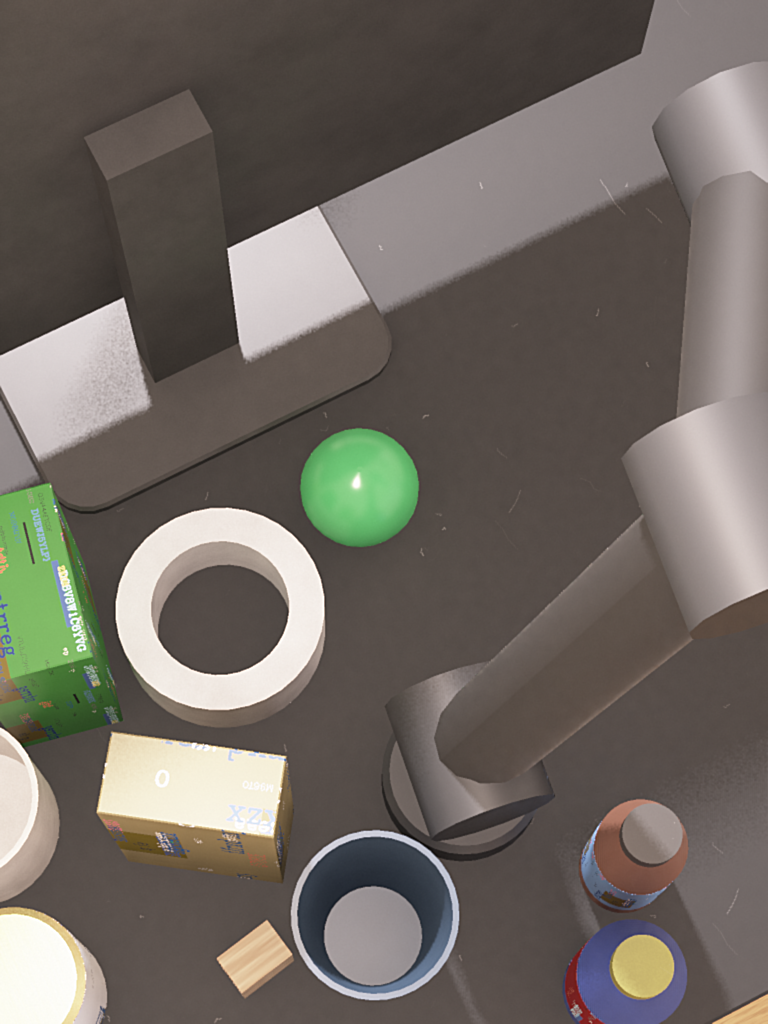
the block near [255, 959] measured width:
3.3 centimeters
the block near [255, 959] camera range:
116.9 centimeters
